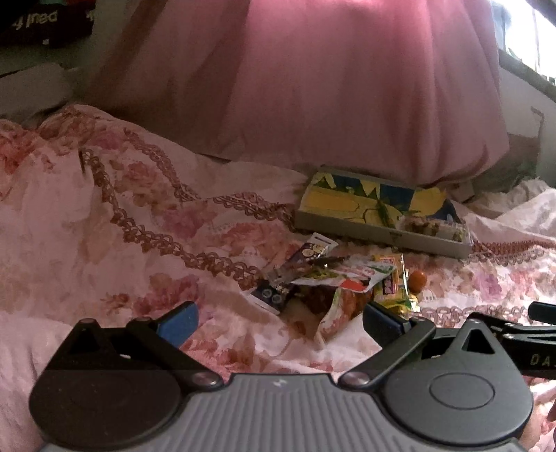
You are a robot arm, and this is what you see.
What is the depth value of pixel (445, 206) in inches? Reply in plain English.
Looking through the camera, pixel (445, 206) is about 21.3 inches away.
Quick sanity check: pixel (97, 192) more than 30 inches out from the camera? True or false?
false
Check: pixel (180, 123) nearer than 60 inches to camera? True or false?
true
